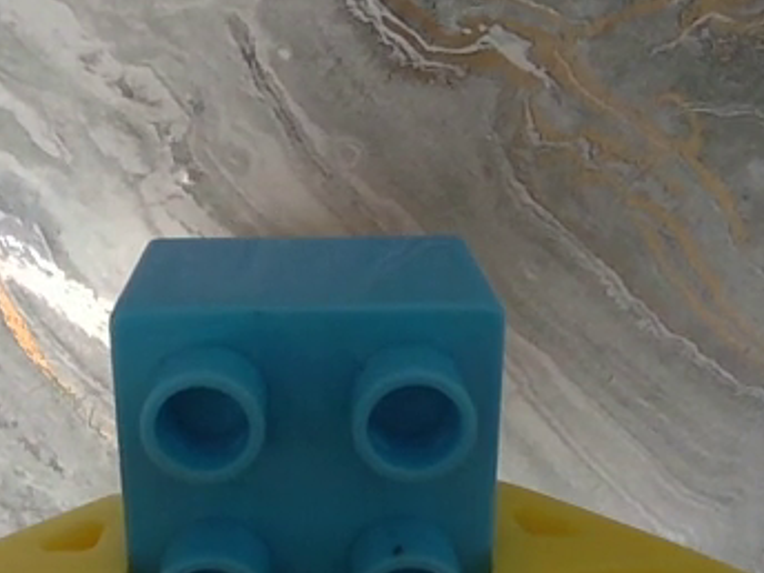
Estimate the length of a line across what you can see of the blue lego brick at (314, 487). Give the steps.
Physical size ≈ 3.2 cm
Endpoints: (123, 487), (494, 487)
Size in pixels = 494 - 123 = 371 px
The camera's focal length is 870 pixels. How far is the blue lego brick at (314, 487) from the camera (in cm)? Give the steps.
Depth = focal length × physical size / size in pixels = 870 × 3.2 / 371 = 7.5 cm
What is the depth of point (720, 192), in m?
0.123
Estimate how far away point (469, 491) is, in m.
0.075
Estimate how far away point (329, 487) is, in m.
0.075
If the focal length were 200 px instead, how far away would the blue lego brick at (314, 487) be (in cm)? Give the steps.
Depth = focal length × physical size / size in pixels = 200 × 3.2 / 371 = 1.7 cm
